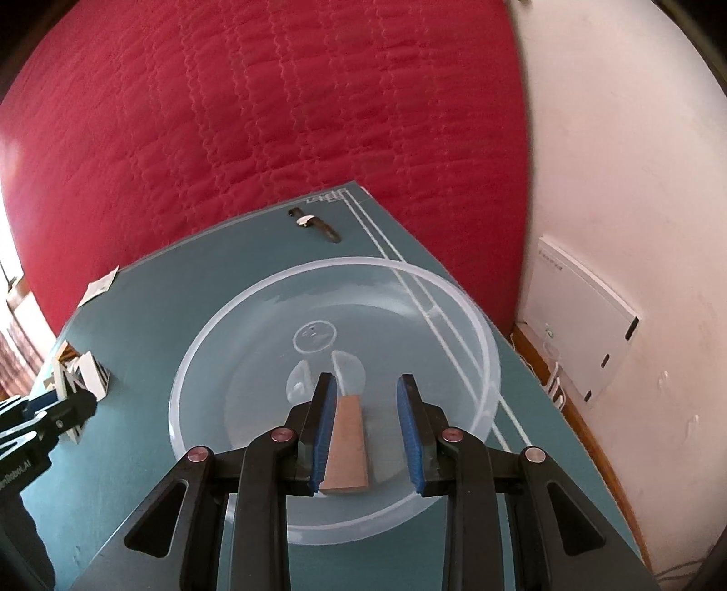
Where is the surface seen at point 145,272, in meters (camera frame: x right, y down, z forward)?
(-0.462, -0.078, 0.455)

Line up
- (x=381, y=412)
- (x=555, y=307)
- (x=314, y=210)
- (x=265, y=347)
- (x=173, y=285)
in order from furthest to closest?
(x=555, y=307) → (x=314, y=210) → (x=173, y=285) → (x=265, y=347) → (x=381, y=412)

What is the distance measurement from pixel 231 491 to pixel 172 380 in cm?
21.2

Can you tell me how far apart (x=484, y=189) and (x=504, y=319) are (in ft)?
1.653

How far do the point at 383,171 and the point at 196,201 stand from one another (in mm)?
433

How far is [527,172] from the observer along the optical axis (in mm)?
635

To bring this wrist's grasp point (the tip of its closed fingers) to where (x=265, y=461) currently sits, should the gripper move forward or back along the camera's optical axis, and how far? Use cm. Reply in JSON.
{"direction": "back", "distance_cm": 6.3}

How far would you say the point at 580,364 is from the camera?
2.073 feet

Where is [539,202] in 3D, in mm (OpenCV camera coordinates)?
(514, -313, 664)

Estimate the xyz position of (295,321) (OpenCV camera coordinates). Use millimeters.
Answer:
(-62, 11, 250)

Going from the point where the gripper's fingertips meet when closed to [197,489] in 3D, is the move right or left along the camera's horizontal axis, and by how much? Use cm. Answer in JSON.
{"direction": "left", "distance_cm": 4.4}

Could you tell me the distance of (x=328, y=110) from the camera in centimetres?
47.4

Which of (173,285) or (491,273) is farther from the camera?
(491,273)

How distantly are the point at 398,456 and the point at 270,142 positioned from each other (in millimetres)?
596

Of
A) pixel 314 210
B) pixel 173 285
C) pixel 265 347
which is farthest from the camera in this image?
pixel 314 210

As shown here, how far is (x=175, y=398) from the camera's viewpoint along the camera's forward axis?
162 millimetres

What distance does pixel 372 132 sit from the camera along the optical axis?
0.520 m

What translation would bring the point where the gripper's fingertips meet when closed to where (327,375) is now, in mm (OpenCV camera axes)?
(-17, -8, -12)

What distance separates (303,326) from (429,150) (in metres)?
0.535

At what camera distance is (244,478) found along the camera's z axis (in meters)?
0.058

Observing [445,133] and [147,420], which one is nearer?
[147,420]

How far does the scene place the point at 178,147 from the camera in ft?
1.439

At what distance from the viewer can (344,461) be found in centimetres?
13.7

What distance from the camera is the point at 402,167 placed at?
0.577 meters

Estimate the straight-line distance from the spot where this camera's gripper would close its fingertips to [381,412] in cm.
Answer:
5.4

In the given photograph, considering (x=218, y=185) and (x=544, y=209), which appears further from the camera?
(x=544, y=209)

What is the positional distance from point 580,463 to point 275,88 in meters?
0.699
